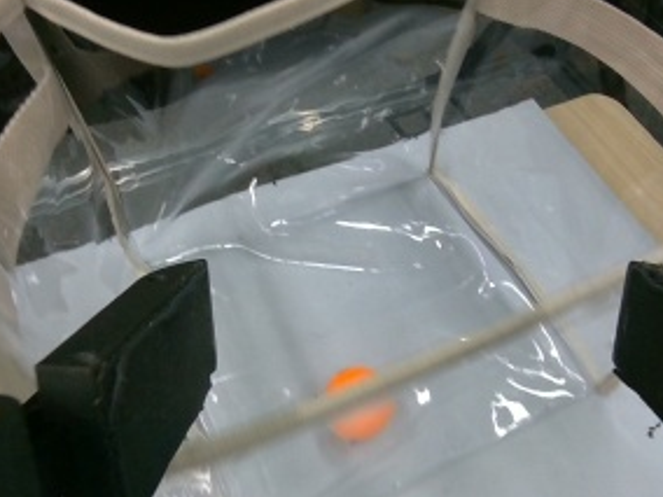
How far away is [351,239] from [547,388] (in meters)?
0.166

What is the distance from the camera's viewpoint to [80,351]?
0.223 ft

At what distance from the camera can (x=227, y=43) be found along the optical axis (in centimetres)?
18.4

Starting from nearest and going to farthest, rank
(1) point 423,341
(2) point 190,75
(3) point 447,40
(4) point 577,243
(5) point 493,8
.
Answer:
(2) point 190,75 → (5) point 493,8 → (3) point 447,40 → (1) point 423,341 → (4) point 577,243

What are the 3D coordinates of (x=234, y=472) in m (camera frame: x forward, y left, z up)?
(0.293, 0.055, -0.128)

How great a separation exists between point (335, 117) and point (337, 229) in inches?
3.42

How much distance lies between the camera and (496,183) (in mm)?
395

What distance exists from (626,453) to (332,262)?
221 millimetres

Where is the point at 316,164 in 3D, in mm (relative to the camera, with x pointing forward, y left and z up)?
(395, 11, 65)

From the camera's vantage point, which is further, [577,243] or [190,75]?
[577,243]

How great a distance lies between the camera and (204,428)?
307 millimetres

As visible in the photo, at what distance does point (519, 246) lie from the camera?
0.364 m

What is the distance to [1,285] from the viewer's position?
0.161 meters

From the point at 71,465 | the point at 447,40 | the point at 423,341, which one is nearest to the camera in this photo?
the point at 71,465

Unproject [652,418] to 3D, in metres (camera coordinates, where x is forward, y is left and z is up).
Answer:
(0.296, -0.199, -0.106)

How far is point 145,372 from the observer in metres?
0.074

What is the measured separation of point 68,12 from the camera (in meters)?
0.180

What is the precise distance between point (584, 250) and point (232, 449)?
0.340 metres

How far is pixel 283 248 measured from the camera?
368 mm

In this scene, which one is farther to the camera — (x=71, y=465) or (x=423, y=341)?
(x=423, y=341)

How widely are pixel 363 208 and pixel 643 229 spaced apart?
0.218 metres

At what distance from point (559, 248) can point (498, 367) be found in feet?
0.354

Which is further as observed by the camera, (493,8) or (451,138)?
(451,138)
